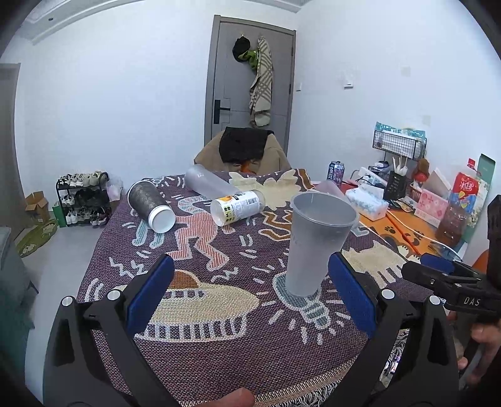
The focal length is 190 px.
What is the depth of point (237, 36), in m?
1.37
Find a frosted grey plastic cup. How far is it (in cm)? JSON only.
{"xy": [316, 244], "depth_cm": 20.7}
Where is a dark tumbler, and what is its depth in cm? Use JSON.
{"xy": [150, 203], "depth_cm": 37.9}
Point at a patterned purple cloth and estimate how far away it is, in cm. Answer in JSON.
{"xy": [200, 332], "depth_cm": 20.1}
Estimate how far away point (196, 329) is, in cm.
20.5
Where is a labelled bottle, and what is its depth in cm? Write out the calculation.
Location: (238, 207)
Edges: (211, 215), (264, 199)
Apparent span = sqrt((264 - 211)^2 + (215 - 199)^2) = 55 px
Physical span: about 13.4 cm
Distance = focal length * physical span / apparent span = 190 * 13.4 / 55 = 46.3 cm
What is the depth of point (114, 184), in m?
1.59
